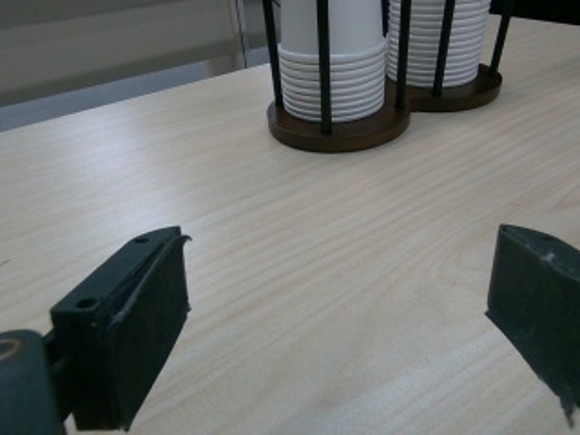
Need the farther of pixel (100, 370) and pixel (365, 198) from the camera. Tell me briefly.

Pixel (365, 198) is the farther one.

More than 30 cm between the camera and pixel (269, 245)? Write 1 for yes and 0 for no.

0

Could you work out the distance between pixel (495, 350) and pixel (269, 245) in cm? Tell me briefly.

I get 10.6 cm.

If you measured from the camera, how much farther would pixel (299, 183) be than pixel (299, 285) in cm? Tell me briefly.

Around 6.4 cm, I think.

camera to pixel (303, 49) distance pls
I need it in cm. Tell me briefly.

The depth is 24.7 cm.

